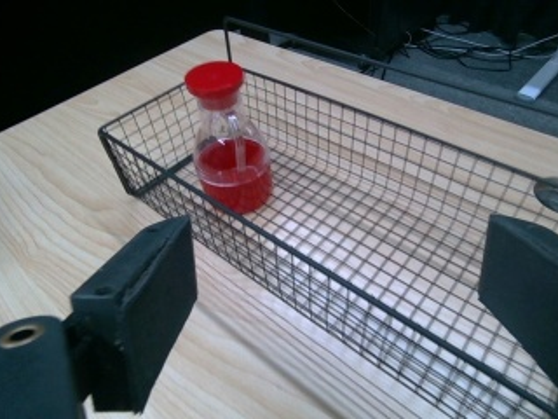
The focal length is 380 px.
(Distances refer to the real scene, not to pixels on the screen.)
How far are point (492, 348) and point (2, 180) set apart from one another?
0.475 meters

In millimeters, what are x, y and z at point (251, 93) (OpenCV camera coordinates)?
(-33, -148, 485)

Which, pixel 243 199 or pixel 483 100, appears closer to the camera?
pixel 243 199

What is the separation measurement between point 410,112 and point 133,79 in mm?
374

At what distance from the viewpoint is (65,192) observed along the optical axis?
1.268 ft

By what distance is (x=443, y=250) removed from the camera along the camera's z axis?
298mm

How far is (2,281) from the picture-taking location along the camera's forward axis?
31.9cm

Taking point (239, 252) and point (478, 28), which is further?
point (478, 28)

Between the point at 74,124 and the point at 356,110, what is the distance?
34.8 cm

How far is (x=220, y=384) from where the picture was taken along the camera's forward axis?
0.808 ft

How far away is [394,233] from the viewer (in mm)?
314

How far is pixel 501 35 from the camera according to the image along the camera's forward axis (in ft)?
5.969

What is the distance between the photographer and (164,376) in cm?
25.3

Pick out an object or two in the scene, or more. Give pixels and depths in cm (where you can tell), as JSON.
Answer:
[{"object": "black wire basket", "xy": [421, 336]}, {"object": "red cap", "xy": [213, 81], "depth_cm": 27.1}]

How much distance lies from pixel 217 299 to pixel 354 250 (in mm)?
114

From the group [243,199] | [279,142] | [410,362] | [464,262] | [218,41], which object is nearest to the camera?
[410,362]

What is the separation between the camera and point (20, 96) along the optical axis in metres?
1.355

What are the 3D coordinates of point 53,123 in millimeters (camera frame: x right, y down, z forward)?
(-274, -105, 476)
